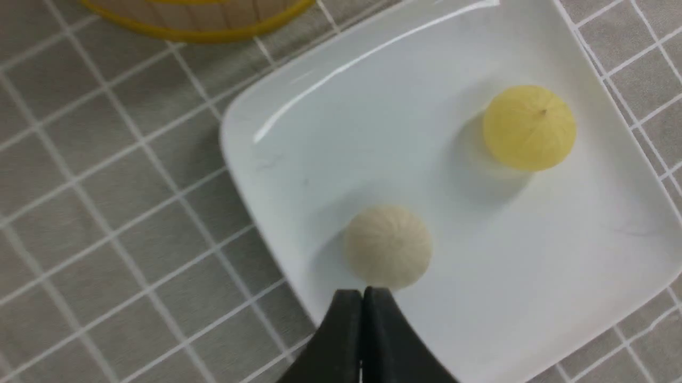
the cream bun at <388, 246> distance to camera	27.8cm
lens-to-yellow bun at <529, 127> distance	28.6cm
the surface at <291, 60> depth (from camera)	31.3cm
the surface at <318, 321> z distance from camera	29.4cm
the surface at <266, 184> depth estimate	29.9cm
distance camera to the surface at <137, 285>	29.6cm
